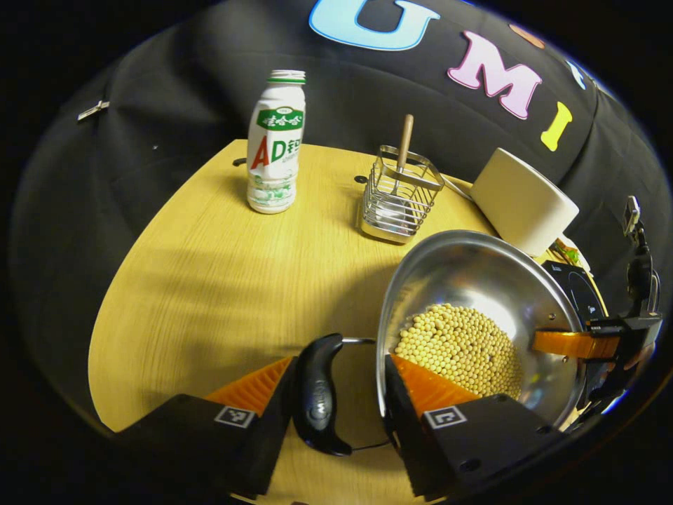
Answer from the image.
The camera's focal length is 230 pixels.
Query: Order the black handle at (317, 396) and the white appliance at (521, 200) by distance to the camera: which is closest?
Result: black handle
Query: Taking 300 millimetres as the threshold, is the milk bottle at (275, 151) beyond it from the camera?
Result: Nope
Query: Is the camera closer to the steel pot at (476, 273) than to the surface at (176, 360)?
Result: Nope
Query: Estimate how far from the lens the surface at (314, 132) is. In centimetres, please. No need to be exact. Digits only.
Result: 50
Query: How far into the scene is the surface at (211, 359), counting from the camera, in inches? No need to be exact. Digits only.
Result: 5
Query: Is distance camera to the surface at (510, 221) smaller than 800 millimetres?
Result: Yep
